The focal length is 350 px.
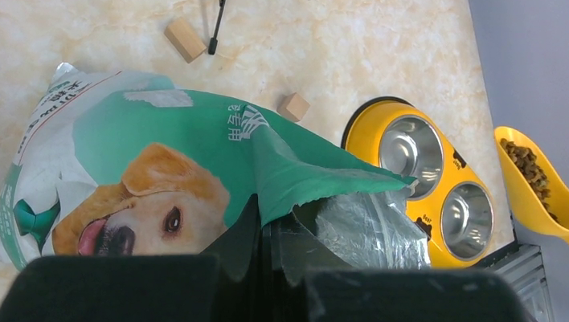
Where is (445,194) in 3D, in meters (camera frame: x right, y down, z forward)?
(0.273, 0.057, 0.602)

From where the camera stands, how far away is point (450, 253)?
60.3 cm

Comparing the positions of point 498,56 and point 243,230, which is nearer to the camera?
point 243,230

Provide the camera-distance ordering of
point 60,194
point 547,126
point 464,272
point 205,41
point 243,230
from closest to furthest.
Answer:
point 464,272 → point 243,230 → point 60,194 → point 205,41 → point 547,126

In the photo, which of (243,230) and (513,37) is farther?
(513,37)

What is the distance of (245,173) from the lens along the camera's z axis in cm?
17.0

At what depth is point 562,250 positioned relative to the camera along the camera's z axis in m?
0.748

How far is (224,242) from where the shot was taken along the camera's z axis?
9.2 centimetres

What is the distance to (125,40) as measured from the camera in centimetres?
42.4

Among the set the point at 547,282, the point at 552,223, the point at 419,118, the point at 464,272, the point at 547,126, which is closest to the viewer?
the point at 464,272

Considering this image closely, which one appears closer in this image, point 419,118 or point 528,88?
point 419,118

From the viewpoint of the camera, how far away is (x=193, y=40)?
437 mm

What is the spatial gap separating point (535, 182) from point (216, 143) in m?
0.328

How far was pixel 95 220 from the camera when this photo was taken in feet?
0.678

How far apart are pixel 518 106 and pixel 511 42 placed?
13.2 centimetres

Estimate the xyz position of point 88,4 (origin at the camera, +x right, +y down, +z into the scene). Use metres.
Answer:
(-0.240, -0.191, 0.406)

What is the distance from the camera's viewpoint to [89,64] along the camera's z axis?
405 millimetres

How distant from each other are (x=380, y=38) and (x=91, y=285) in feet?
2.128

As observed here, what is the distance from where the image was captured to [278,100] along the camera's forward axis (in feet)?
1.699

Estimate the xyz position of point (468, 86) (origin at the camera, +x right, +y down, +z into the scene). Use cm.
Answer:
(37.0, -15.1, 70.9)

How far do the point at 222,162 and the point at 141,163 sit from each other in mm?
53

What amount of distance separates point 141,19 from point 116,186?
1.036 ft

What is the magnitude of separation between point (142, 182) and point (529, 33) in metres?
0.801
